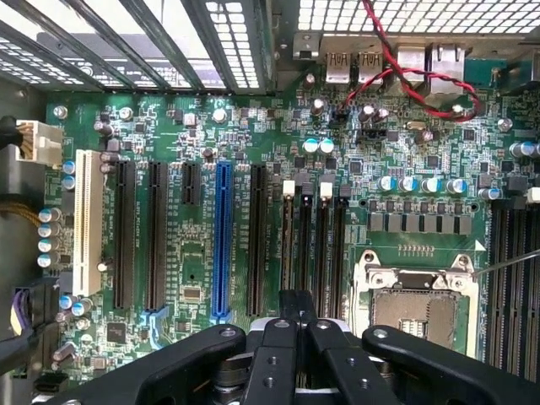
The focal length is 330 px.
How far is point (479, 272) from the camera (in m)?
0.19
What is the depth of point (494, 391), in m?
0.07
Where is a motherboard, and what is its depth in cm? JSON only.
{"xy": [203, 204], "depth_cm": 20.6}
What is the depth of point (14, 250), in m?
0.20
